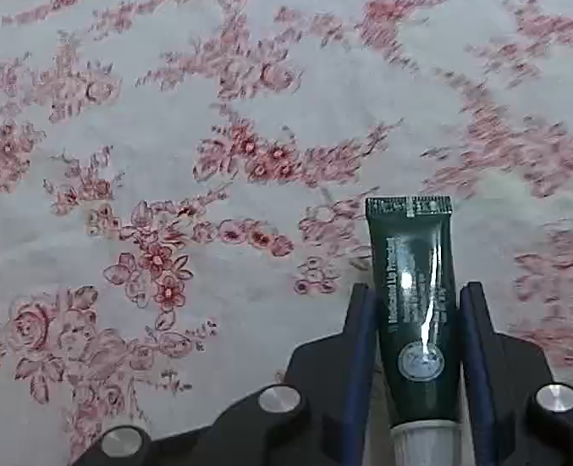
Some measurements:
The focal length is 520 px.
Please report the distance between the lens and the floral tablecloth at column 83, row 150. Reply in plain English. It's about 19.1 centimetres away.
Work out which of the dark green tube at column 413, row 327 and the spot at pixel column 208, row 23 is closer to the camera. Reply in plain English. The dark green tube at column 413, row 327, by the look of it.
Need depth of the spot at pixel column 173, row 402 from the camera. Reply in plain English. It's 13.5 centimetres away.
how far away is the spot at pixel column 110, row 213 from the camera in this shot
Reply in plain English. Looks like 17.3 centimetres.
Compare the spot at pixel column 228, row 459 with the spot at pixel column 322, row 1: which one is closer to the camera? Reply in plain English. Should be the spot at pixel column 228, row 459.
With the spot at pixel column 520, row 298 as zero, what's the depth of the spot at pixel column 93, row 178? Reply in plain English. Looks like 4.2 centimetres.
distance the dark green tube at column 413, row 327 and the floral tablecloth at column 83, row 150
Reply in plain English. 14.2 centimetres or so.
